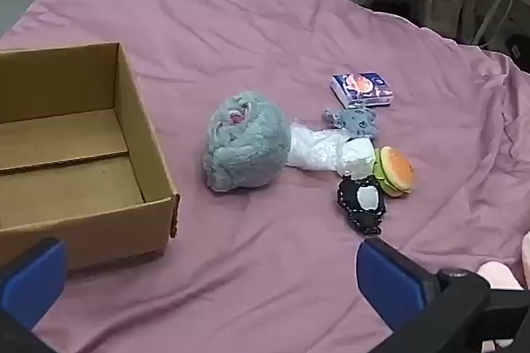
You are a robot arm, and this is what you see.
- Is the fluffy blue plush near (246, 152) more than 33 mm in width? Yes or no?
- Yes.
- Compare the depth of the cardboard box near (65, 148) and the pink sheet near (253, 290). Which is farther?
- The cardboard box.
- In this picture, how far from the camera is the fluffy blue plush near (246, 152)?
- 470 mm.
- Could you work out the distance between the pink sheet near (253, 290) and the fluffy blue plush near (246, 152)?
- 130 mm.
